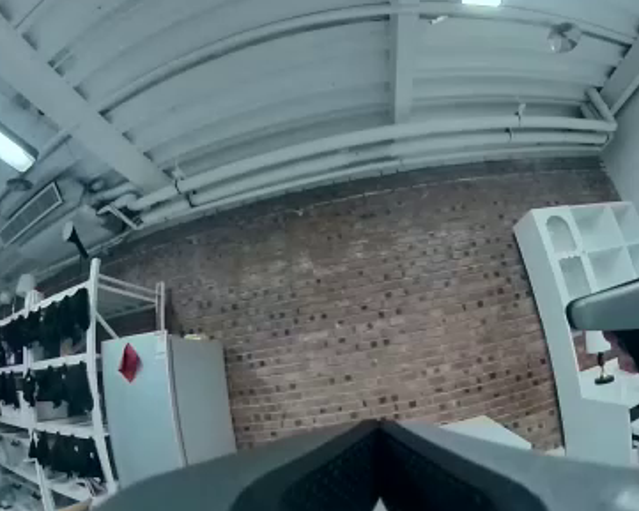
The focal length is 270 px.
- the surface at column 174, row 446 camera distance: 1.033 metres
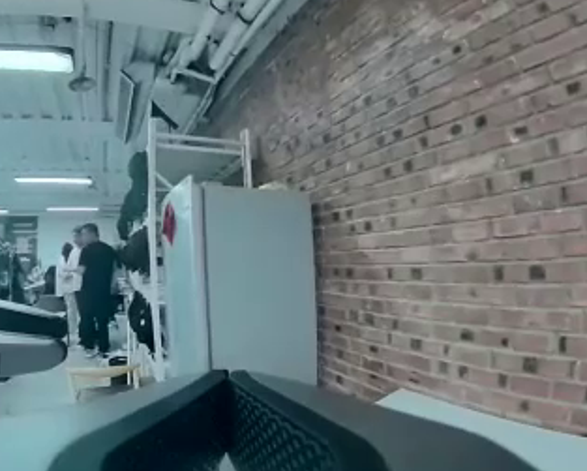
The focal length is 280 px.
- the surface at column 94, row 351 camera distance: 2.764 metres
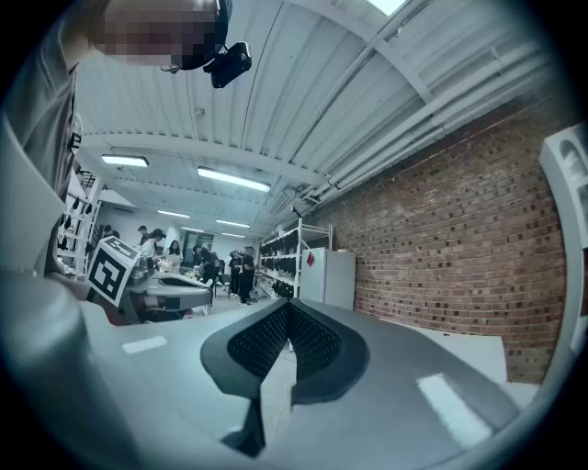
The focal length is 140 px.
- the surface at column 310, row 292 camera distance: 1.624 metres
